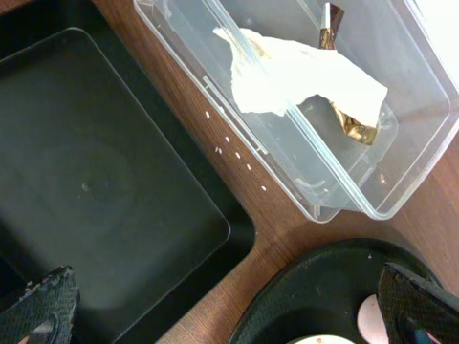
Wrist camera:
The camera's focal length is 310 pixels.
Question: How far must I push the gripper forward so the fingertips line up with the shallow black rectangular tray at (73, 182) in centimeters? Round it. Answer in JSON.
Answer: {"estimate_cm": 17}

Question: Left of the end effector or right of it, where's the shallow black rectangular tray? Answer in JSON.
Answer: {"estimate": "left"}

